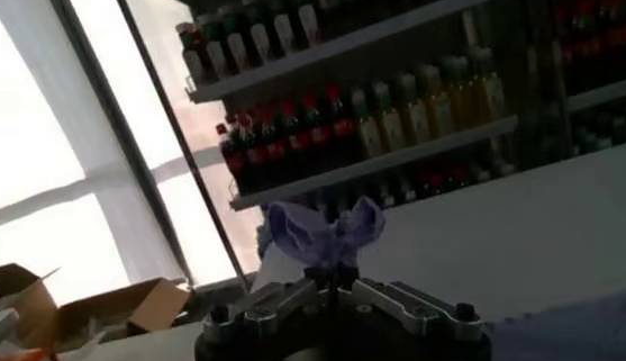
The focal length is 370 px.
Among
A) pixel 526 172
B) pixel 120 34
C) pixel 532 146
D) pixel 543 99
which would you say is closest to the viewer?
pixel 526 172

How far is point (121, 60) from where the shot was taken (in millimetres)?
1734

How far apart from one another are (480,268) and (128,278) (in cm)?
224.9

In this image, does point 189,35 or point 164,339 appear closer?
point 164,339

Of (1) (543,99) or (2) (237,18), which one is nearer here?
(1) (543,99)

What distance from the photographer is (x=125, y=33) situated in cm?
168.5

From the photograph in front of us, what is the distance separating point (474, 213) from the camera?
51.8 cm

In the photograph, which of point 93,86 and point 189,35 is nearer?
point 189,35

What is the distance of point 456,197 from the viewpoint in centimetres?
57.4

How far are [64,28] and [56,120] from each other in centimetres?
47.0

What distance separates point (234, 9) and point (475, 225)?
0.927m

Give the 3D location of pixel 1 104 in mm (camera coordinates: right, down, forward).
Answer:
(-1592, -390, 1852)

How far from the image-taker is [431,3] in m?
0.993

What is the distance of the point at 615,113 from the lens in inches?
45.53

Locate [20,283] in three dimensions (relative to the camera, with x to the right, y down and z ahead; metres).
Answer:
(-1.703, 0.601, 2.106)

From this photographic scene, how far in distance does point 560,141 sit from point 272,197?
0.810 m

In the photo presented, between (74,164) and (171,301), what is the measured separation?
0.897 m

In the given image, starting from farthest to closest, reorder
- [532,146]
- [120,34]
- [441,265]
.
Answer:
[120,34], [532,146], [441,265]

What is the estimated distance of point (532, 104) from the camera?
0.981 meters

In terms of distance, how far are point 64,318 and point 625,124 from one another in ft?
9.181

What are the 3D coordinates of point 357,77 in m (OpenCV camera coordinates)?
(0.166, -0.383, 1.380)

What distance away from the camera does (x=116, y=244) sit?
6.919 feet

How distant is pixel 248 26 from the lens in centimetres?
108.8
